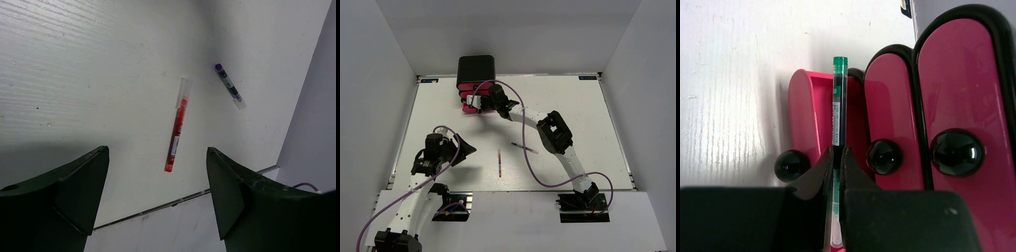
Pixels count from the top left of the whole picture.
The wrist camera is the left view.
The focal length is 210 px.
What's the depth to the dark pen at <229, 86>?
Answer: 36.4 centimeters
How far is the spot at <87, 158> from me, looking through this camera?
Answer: 11.7 centimeters
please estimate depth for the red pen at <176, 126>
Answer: 29.9 centimeters
